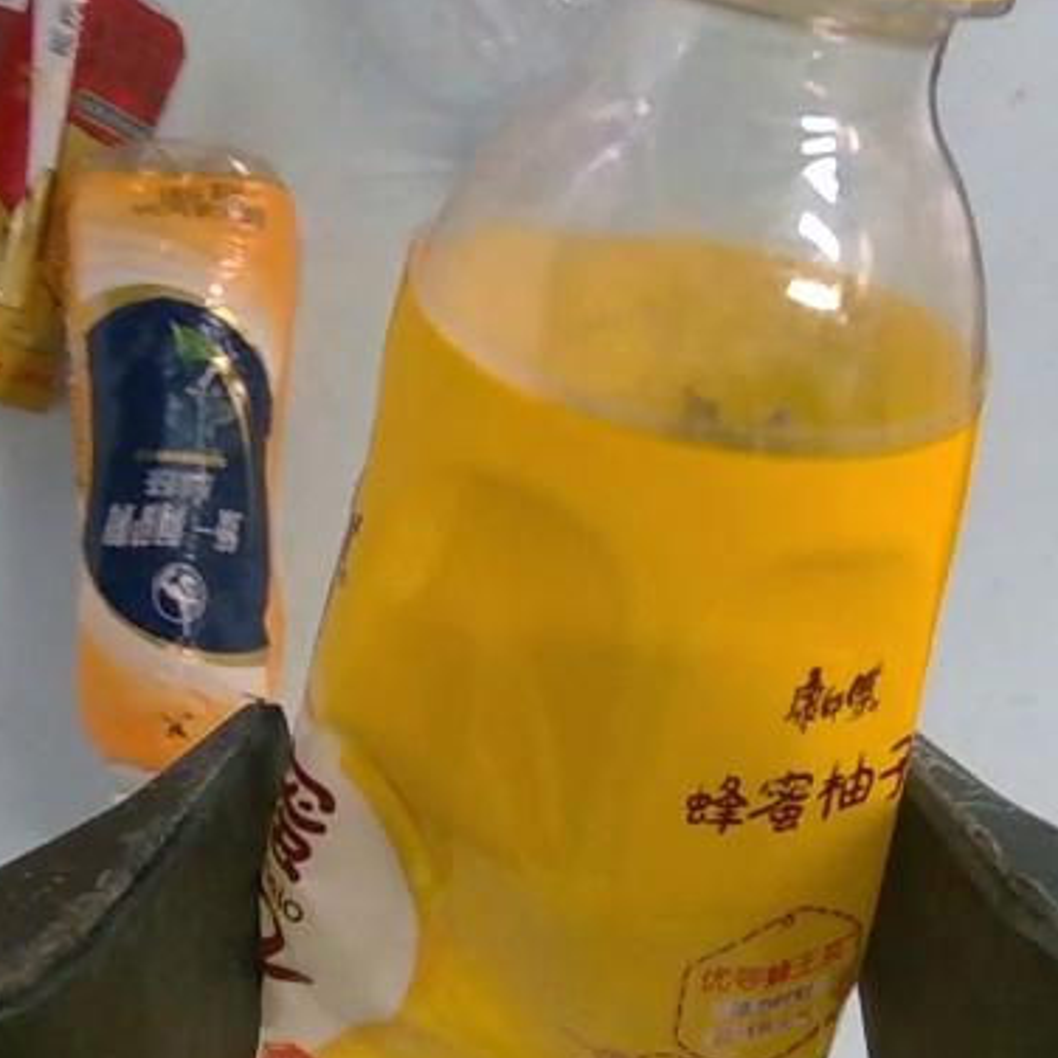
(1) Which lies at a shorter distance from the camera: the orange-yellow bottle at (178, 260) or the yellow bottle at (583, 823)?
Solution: the yellow bottle
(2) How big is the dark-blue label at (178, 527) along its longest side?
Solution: 10.2 cm
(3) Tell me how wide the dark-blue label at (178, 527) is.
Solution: 4.9 cm
